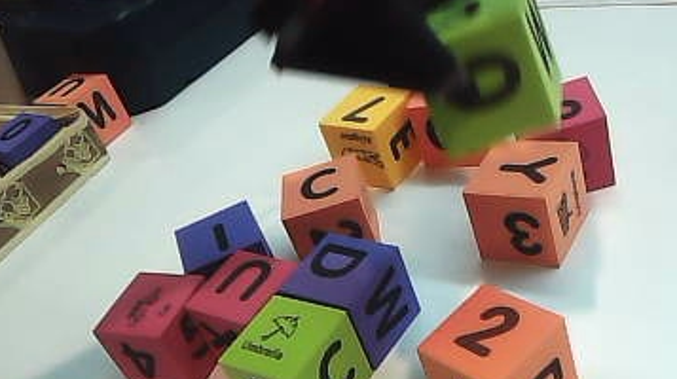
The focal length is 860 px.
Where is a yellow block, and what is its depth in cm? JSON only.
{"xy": [368, 126], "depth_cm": 56.8}
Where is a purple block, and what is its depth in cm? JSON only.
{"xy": [355, 275], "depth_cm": 45.8}
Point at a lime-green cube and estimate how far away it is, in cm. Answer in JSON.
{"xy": [296, 366], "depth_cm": 42.3}
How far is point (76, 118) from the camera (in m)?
0.733
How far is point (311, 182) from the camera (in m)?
0.537
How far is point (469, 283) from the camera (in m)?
0.502
